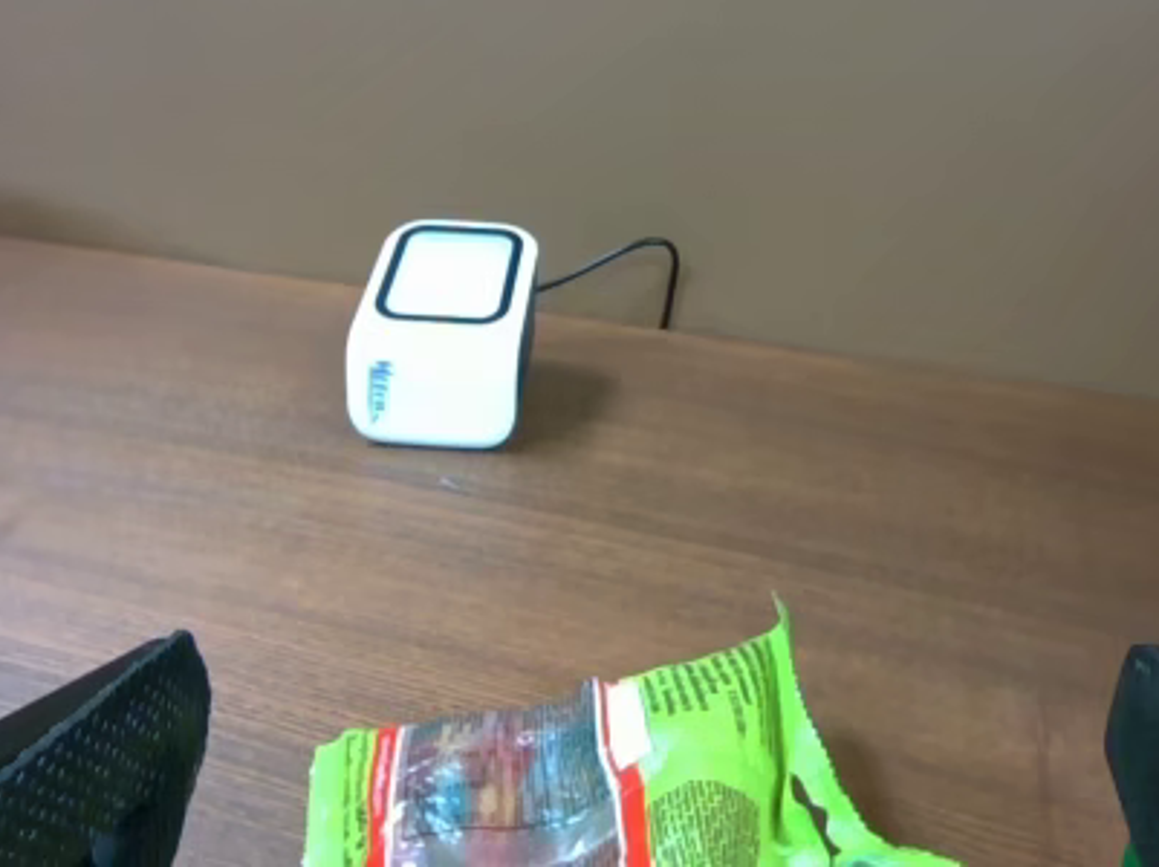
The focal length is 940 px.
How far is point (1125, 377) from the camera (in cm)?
59.7
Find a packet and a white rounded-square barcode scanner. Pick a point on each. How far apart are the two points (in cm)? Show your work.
Packet: at (663, 770), depth ≈ 26.4 cm
White rounded-square barcode scanner: at (440, 336), depth ≈ 48.2 cm
Gap across the image ≈ 16.8 cm
Depth gap = 48.2 - 26.4 = 21.8 cm
Straight-line distance = sqrt(gap across the image^2 + depth gap^2) = sqrt(16.8^2 + 21.8^2) = 27.5 cm
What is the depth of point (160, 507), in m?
0.43
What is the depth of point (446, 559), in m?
0.41
